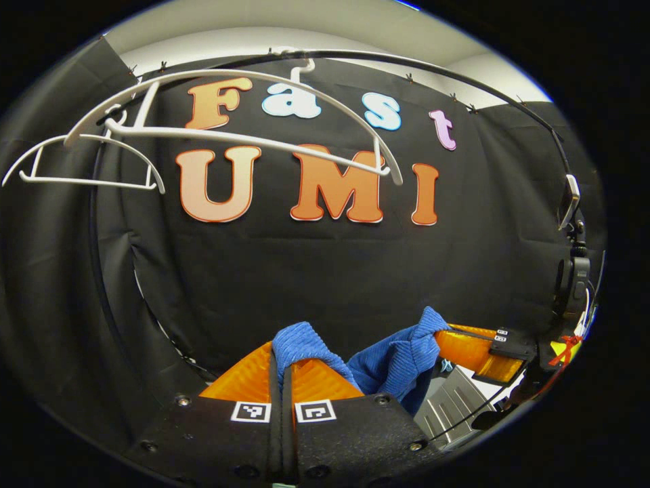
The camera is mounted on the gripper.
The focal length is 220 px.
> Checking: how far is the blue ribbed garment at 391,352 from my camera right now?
Approximately 18.9 cm.
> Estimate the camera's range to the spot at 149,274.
The camera is 65.8 cm from the spot at 149,274.
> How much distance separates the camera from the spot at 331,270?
Approximately 80.5 cm.
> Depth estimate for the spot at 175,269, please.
72.8 cm, roughly.
